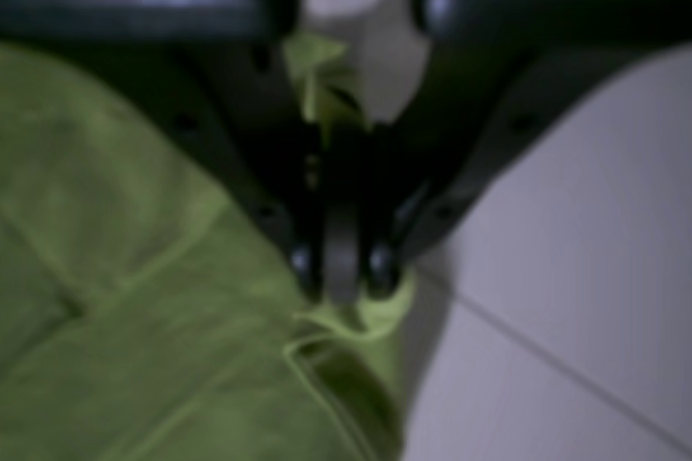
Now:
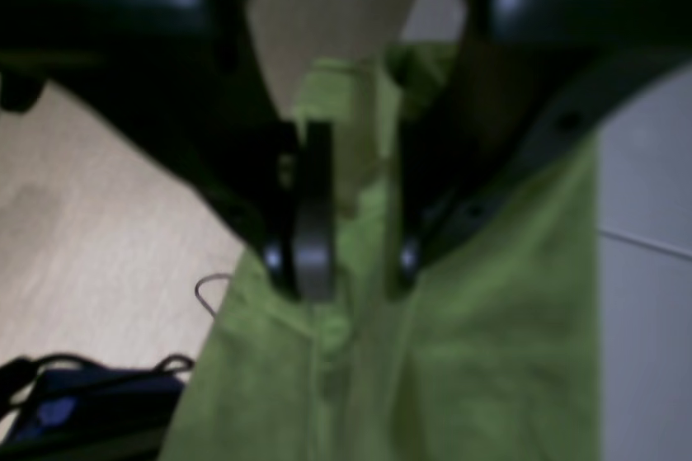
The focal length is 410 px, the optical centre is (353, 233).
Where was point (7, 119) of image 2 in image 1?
out of view
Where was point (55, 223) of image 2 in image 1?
out of view
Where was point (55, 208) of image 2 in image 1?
out of view
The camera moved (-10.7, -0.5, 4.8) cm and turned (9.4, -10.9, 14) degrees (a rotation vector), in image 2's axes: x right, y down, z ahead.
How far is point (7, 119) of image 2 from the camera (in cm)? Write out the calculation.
Same point in image 1: out of view, so can't triangulate
Depth by eye ≈ 131.1 cm
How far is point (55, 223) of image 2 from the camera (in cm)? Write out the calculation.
Same point in image 1: out of view, so can't triangulate
Depth by eye ≈ 112.7 cm
